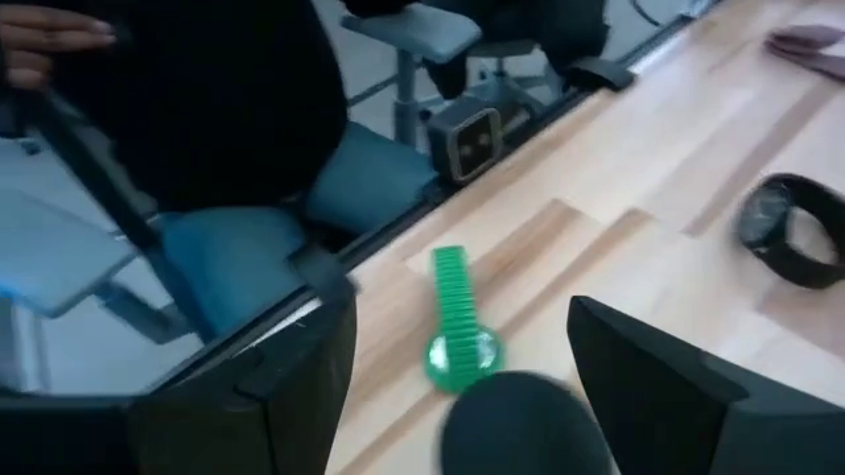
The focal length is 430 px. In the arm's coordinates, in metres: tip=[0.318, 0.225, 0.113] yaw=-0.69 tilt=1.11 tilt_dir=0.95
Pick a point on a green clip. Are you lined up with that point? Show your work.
Green clip: at (454, 329)
Spot straight below the gripper: (481, 459)
Gap right in the picture ≈ -0.007 m
Gap up in the picture ≈ 0.051 m
Picture right, in the arm's axes = (cos(yaw), sin(yaw)) = (cos(-0.69), sin(-0.69)) = (0.771, -0.637)
Picture up, in the arm's axes = (-sin(yaw), cos(yaw)) = (0.637, 0.771)
Move = gap right * picture right + gap up * picture up = -0.007 * (0.771, -0.637) + 0.051 * (0.637, 0.771) = (0.027, 0.044) m
New position = tip + move = (0.318, 0.225) + (0.027, 0.044) = (0.345, 0.269) m
Distance to move = sqrt(0.027^2 + 0.044^2) = 0.052 m
Lined up (within 0.02 m)? 0.052 >= 0.02, so no
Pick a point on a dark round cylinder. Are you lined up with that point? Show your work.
Dark round cylinder: at (524, 421)
Spot straight below the gripper: (481, 459)
Gap right in the picture ≈ 0.014 m
Gap up in the picture ≈ -0.018 m, ignoring height (the point only appears above the landing spot because of the viewpoint)
Picture right, in the arm's axes = (cos(yaw), sin(yaw)) = (cos(-0.69), sin(-0.69)) = (0.771, -0.637)
Picture up, in the arm's axes = (-sin(yaw), cos(yaw)) = (0.637, 0.771)
Move = gap right * picture right + gap up * picture up = 0.014 * (0.771, -0.637) + (-0.018) * (0.637, 0.771) = (-0.001, -0.023) m
New position = tip + move = (0.318, 0.225) + (-0.001, -0.023) = (0.317, 0.202) m
Distance to move = sqrt((-0.001)^2 + (-0.023)^2) = 0.023 m
Lined up (within 0.02 m)? 0.023 >= 0.02, so no
